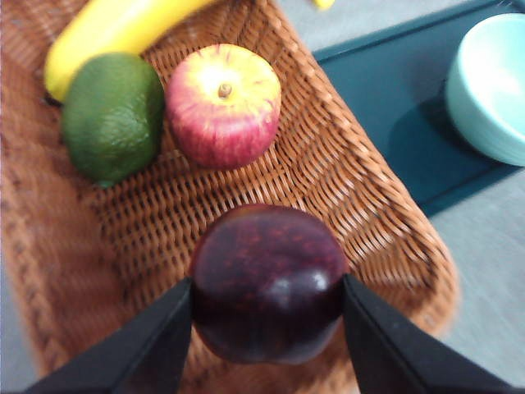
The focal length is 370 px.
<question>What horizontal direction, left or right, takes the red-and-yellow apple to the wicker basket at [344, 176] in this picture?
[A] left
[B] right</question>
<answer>[B] right</answer>
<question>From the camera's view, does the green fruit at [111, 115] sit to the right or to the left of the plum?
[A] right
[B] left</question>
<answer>[B] left</answer>
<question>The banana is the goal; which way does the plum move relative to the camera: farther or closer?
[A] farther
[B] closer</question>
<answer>[A] farther</answer>
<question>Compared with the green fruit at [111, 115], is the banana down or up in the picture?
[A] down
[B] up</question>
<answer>[B] up</answer>
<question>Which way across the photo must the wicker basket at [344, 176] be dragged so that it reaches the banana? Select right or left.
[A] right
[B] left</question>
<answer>[B] left</answer>
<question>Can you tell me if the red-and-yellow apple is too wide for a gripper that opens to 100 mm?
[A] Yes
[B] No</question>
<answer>[B] No</answer>
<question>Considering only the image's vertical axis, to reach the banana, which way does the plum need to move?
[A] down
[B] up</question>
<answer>[B] up</answer>
